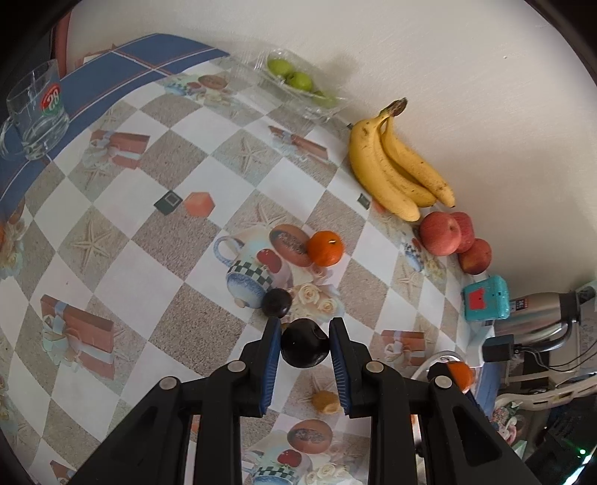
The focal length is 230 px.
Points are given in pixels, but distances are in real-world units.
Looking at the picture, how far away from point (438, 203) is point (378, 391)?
0.453 meters

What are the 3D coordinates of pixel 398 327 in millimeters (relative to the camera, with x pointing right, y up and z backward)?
(120, -81, -263)

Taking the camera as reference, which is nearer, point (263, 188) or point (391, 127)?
point (263, 188)

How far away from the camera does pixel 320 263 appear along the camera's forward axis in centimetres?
22.3

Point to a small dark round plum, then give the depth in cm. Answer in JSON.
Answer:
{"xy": [305, 349], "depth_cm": 11.0}

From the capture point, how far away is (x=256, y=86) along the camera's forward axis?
0.288 metres

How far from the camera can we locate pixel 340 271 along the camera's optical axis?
0.247 meters

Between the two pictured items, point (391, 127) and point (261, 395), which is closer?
point (261, 395)

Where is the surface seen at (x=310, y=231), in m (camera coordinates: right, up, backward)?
(0.009, 0.034, -0.246)

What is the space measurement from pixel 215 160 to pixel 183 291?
0.141 metres

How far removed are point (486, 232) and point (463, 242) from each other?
13.8cm

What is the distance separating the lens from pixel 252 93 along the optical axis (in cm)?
27.8

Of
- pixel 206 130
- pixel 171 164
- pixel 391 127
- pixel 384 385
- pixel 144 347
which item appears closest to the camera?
pixel 384 385

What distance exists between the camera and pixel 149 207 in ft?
0.575

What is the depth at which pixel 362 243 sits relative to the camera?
0.271 m

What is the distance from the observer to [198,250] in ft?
0.617

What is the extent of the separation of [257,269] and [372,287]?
0.136 meters

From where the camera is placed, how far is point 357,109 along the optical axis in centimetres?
33.3
